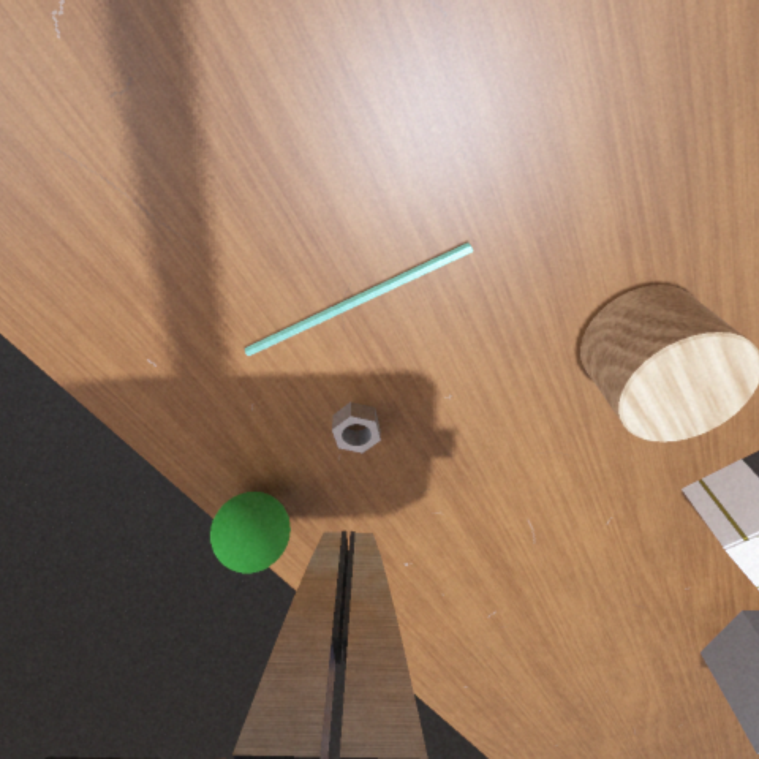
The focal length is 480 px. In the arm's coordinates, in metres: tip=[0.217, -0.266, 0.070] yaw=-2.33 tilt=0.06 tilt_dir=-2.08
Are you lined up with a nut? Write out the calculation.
Nut: at (356, 437)
Where the gripper would land: (350, 427)
Offset right in the picture ~ 0.002 m
Offset up in the picture ~ -0.002 m
Picture right, in the arm's axes = (cos(yaw), sin(yaw)) = (cos(-2.33), sin(-2.33)) = (-0.688, -0.725)
Picture up, in the arm's axes = (-sin(yaw), cos(yaw)) = (0.725, -0.688)
Move = offset right * picture right + offset up * picture up = 0.002 * (-0.688, -0.725) + (-0.002) * (0.725, -0.688) = (-0.003, 0.000) m
Target = tip + move = (0.217, -0.266) + (-0.003, 0.000) = (0.214, -0.266) m
Distance to move = sqrt((-0.003)**2 + 0.000**2) = 0.003 m
Lined up (within 0.02 m)? 0.003 < 0.02, so yes
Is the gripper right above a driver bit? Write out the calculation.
Driver bit: at (361, 298)
Where the gripper would land: (350, 427)
Offset right in the picture ~ 0.005 m
Offset up in the picture ~ 0.056 m
Picture right, in the arm's axes = (cos(yaw), sin(yaw)) = (cos(-2.33), sin(-2.33)) = (-0.688, -0.725)
Picture up, in the arm's axes = (-sin(yaw), cos(yaw)) = (0.725, -0.688)
Move = offset right * picture right + offset up * picture up = 0.005 * (-0.688, -0.725) + 0.056 * (0.725, -0.688) = (0.037, -0.042) m
Target = tip + move = (0.217, -0.266) + (0.037, -0.042) = (0.254, -0.308) m
Distance to move = sqrt(0.037**2 + (-0.042)**2) = 0.056 m
Lined up (within 0.02 m)? 0.056 >= 0.02, so no
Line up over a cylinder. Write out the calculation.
Cylinder: at (669, 364)
Where the gripper would land: (350, 427)
Offset right in the picture ~ 0.090 m
Offset up in the picture ~ 0.048 m
Picture right, in the arm's axes = (cos(yaw), sin(yaw)) = (cos(-2.33), sin(-2.33)) = (-0.688, -0.725)
Picture up, in the arm's axes = (-sin(yaw), cos(yaw)) = (0.725, -0.688)
Move = offset right * picture right + offset up * picture up = 0.090 * (-0.688, -0.725) + 0.048 * (0.725, -0.688) = (-0.027, -0.098) m
Target = tip + move = (0.217, -0.266) + (-0.027, -0.098) = (0.190, -0.364) m
Distance to move = sqrt((-0.027)**2 + (-0.098)**2) = 0.102 m
Lined up already (within 0.02 m)? 0.102 >= 0.02, so no
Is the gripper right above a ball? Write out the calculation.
Ball: at (250, 532)
Where the gripper would land: (350, 427)
Offset right in the picture ~ -0.038 m
Offset up in the picture ~ -0.029 m
Picture right, in the arm's axes = (cos(yaw), sin(yaw)) = (cos(-2.33), sin(-2.33)) = (-0.688, -0.725)
Picture up, in the arm's axes = (-sin(yaw), cos(yaw)) = (0.725, -0.688)
Move = offset right * picture right + offset up * picture up = -0.038 * (-0.688, -0.725) + (-0.029) * (0.725, -0.688) = (0.005, 0.048) m
Target = tip + move = (0.217, -0.266) + (0.005, 0.048) = (0.222, -0.218) m
Distance to move = sqrt(0.005**2 + 0.048**2) = 0.048 m
Lined up (within 0.02 m)? 0.048 >= 0.02, so no
